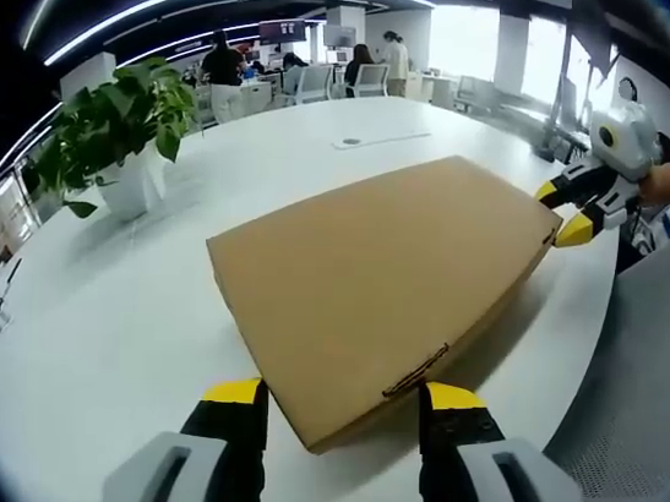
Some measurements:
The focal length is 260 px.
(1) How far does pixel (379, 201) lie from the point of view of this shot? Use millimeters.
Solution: 194 mm
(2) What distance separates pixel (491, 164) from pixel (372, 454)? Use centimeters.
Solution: 60.7 cm
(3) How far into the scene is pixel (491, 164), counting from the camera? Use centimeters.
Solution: 50.0 cm
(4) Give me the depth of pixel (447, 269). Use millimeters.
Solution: 142 mm
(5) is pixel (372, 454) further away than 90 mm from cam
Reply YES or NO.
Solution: YES
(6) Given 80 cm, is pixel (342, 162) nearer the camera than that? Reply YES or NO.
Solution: YES
